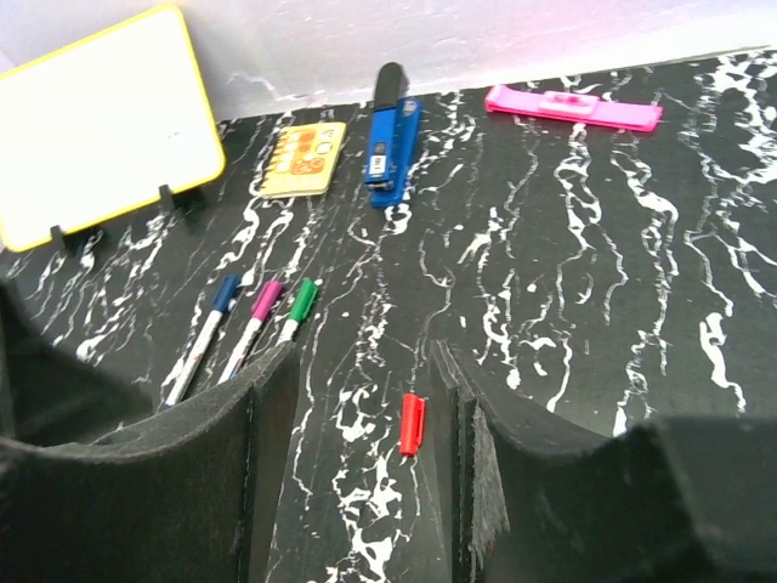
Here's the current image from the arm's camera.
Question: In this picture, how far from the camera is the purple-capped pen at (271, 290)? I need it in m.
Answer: About 0.437 metres

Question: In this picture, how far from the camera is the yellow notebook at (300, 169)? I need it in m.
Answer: About 0.517 metres

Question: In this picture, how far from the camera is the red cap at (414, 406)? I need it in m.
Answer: About 0.337 metres

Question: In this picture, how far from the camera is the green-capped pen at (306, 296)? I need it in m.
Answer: About 0.422 metres

